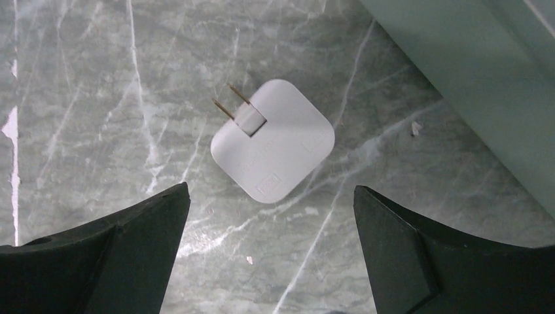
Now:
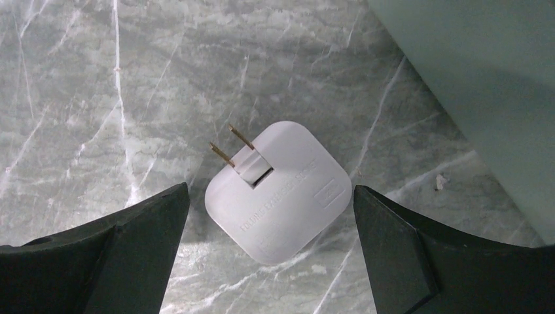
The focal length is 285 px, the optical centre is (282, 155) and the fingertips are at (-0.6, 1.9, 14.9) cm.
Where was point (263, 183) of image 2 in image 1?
[259, 133]
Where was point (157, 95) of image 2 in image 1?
[166, 67]
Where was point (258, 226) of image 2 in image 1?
[255, 169]
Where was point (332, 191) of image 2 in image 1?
[317, 139]
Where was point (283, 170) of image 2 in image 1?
[276, 122]
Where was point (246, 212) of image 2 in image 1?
[245, 158]
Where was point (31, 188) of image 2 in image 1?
[72, 150]
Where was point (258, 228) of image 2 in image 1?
[254, 171]
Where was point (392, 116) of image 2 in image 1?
[367, 71]
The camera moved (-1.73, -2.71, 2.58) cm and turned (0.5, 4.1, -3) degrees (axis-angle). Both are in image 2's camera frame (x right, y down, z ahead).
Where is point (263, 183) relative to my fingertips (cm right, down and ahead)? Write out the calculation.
Match in image 1: (259, 133)
Lens distortion: small
With the camera's turn undone = (259, 133) rotated by (-0.5, -4.1, 3) degrees = (239, 134)
Parallax in y = 134 - 183 = -49 px
Pixels from centre = 134 - 155 = -21 px
Depth = (focal length · move down - pixels from centre · move ahead) / parallax = (285 · (-2.71) - (-21) · 2.58) / (-49) = (-772.35 - (-54.18)) / (-49) = -718.17 / (-49) = 14.7 cm
Right of the camera = (x - centre x) · depth / focal length = (263 - 282) · 14.7 / 285 = -1.0 cm
Down from the camera = (y - centre y) · depth / focal length = (183 - 155) · 14.7 / 285 = 1.4 cm
Offset = (right, down, depth) - fingertips = (-1.0, 1.4, 14.7) - (-0.6, 1.9, 14.9) = (-0.4, -0.5, -0.2) cm
Between the fingers? yes
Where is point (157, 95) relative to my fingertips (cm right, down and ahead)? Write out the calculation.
Match in image 1: (166, 67)
Lens distortion: small
With the camera's turn undone = (166, 67) rotated by (-0.5, -4.1, 3) degrees = (147, 60)
Parallax in y = 60 - 95 = -35 px
Pixels from centre = 60 - 155 = -95 px
Depth = (focal length · move down - pixels from centre · move ahead) / parallax = (285 · (-2.71) - (-95) · 2.58) / (-35) = (-772.35 - (-245.1)) / (-35) = -527.25 / (-35) = 15.1 cm
Right of the camera = (x - centre x) · depth / focal length = (157 - 282) · 15.1 / 285 = -6.6 cm
Down from the camera = (y - centre y) · depth / focal length = (95 - 155) · 15.1 / 285 = -3.2 cm
Offset = (right, down, depth) - fingertips = (-6.6, -3.2, 15.1) - (-0.6, 1.9, 14.9) = (-6.0, -5.1, 0.2) cm
Between the fingers? no
